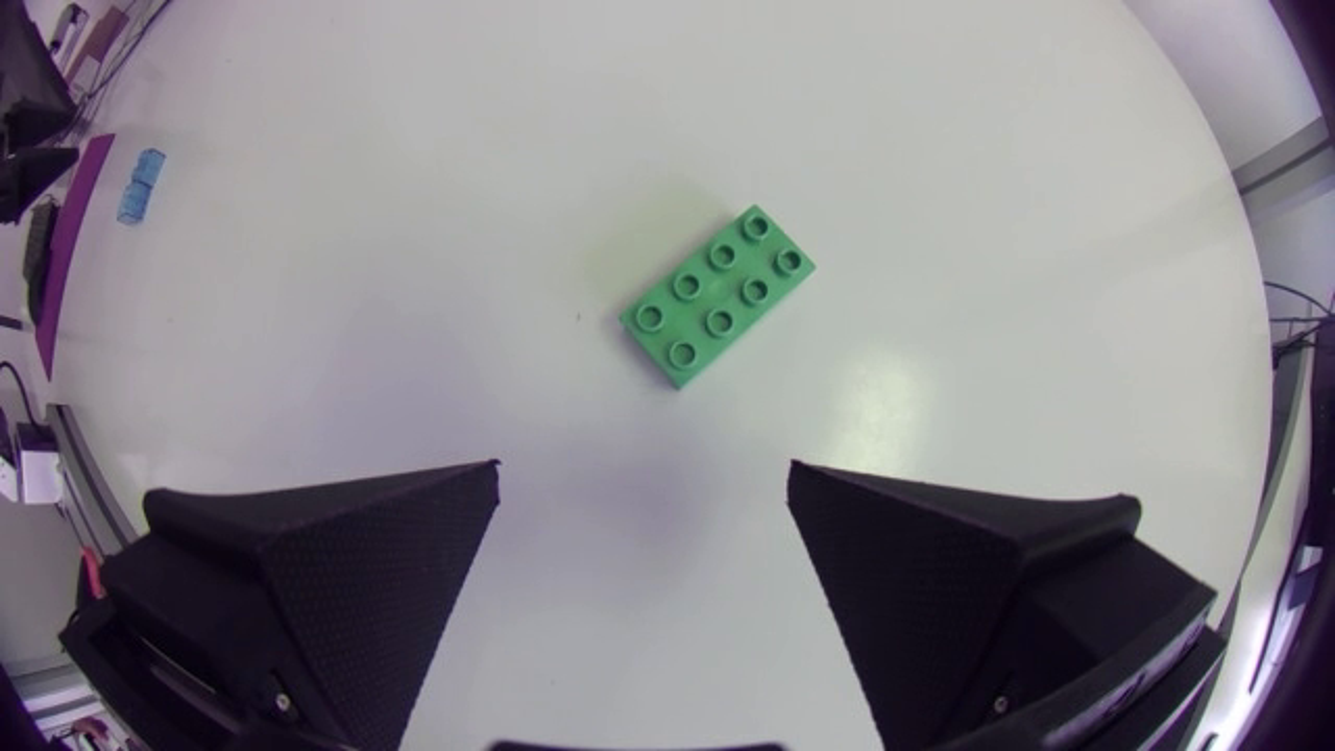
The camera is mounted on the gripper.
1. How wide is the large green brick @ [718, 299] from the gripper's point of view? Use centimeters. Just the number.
3.1
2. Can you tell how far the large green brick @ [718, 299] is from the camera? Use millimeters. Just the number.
154
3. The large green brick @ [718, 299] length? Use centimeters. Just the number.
6.2
